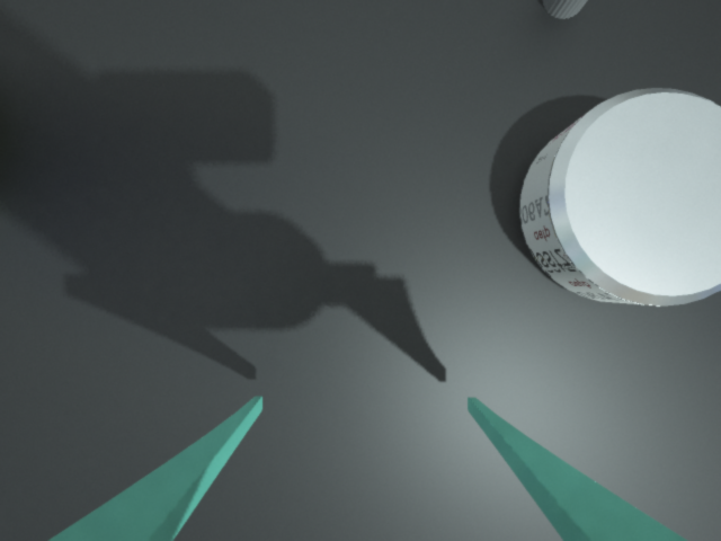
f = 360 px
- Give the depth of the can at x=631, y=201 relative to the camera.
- 13.5 centimeters.
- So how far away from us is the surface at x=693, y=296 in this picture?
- 13.5 centimeters.
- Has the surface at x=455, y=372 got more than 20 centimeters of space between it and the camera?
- No.
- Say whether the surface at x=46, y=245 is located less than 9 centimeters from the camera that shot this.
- No.
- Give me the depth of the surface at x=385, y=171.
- 17.2 centimeters.
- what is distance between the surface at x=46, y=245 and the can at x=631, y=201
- 25.8 centimeters.
